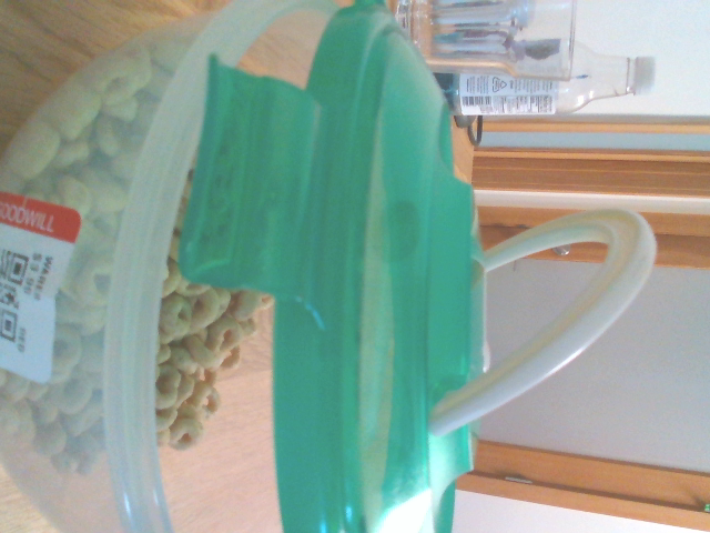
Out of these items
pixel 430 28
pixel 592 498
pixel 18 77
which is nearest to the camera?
pixel 18 77

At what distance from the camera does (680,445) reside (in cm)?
226.4

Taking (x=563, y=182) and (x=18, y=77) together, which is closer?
(x=18, y=77)

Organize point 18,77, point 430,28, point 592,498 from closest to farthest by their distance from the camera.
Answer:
1. point 18,77
2. point 430,28
3. point 592,498

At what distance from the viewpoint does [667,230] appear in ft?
8.325

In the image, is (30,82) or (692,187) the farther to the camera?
(692,187)

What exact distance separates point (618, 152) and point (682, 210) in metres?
0.361

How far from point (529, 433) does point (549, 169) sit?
960 mm

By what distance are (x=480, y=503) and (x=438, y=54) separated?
6.980 ft

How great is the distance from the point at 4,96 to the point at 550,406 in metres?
2.413

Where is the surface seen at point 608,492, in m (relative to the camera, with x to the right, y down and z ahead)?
(0.842, 0.775, 2.270)

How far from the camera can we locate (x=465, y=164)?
945 mm

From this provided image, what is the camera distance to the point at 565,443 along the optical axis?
2.350 m

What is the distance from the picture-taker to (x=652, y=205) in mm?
2524

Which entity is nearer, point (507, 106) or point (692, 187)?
point (507, 106)

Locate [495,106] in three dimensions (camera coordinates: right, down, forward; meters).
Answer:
(0.134, -0.150, 0.655)

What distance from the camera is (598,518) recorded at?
2.261 metres

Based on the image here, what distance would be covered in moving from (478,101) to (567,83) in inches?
3.23

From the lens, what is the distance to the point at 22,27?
0.195m

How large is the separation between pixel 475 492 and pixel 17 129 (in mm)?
2400

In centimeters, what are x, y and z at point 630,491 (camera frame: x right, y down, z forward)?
(90.8, 76.4, 225.1)

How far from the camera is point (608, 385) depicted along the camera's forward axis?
7.775ft

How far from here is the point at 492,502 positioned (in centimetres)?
237.1
